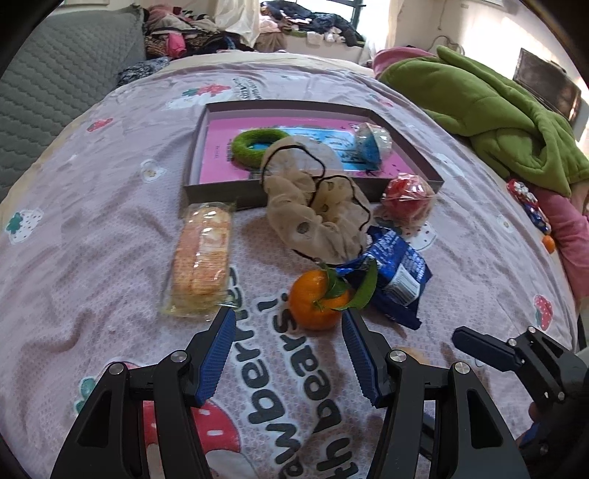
how far the blue-white wrapped ball located at column 372, row 142 from the biscuit pack located at column 202, row 258
I need it in centimeters. Just the number.
23.1

What's the camera depth reading for the grey shallow box located at column 316, row 107, in centimeters? Just the number.
33.7

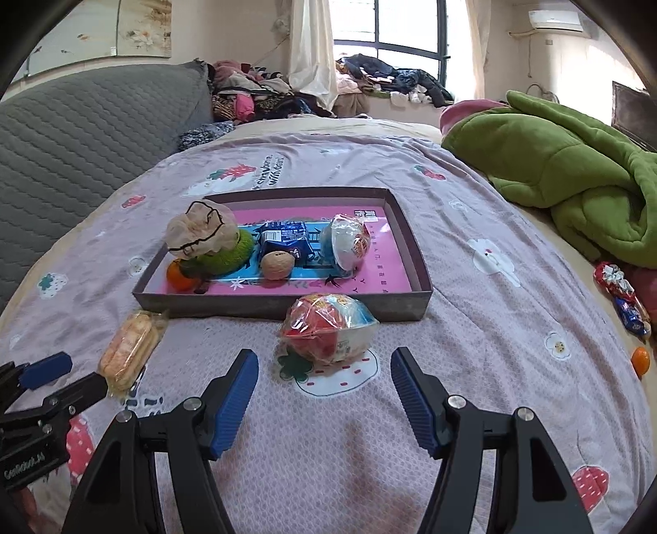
how far the blue foil packet located at column 283, row 240 from the smooth orange fruit located at column 179, row 277
I need it in centimeters. Just the number.
12.1

What's the camera depth reading for the crumpled beige cloth bag located at column 201, row 236, in centimeters? Just the number.
23.6

